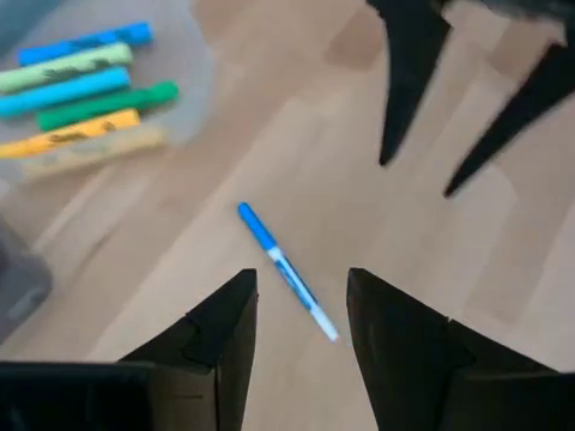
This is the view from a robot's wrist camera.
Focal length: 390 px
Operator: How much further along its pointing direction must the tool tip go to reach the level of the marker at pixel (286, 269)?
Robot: About 0.195 meters
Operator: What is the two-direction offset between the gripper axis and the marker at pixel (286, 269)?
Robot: 0.016 meters right and 0.096 meters down
